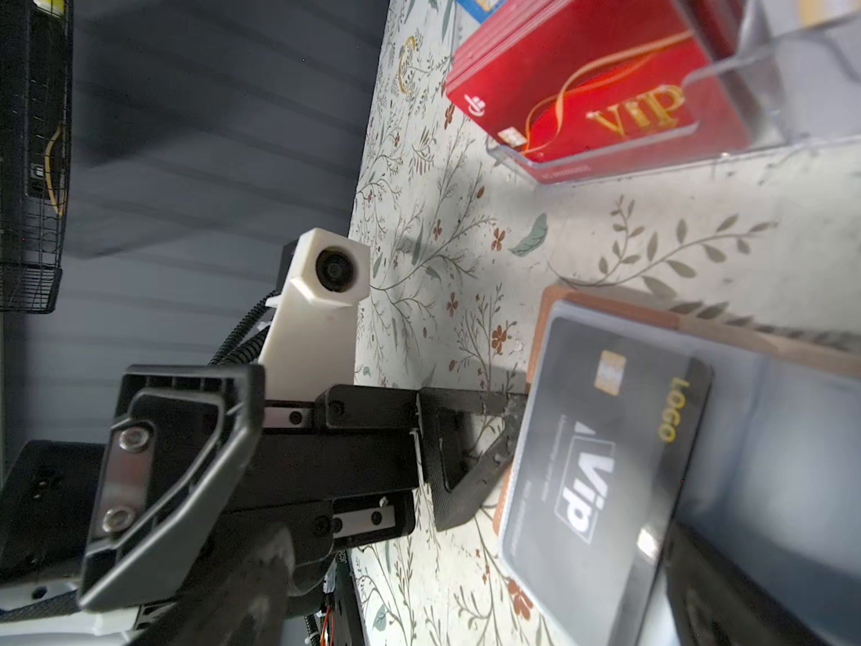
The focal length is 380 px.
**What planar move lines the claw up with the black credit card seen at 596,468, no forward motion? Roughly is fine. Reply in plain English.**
To aim the arm at the black credit card seen at 596,468, jog it 36 mm to the right and 1 mm up.

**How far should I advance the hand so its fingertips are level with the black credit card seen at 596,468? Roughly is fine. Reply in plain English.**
The approach depth from the fingertips to the black credit card seen at 596,468 is about 22 mm.

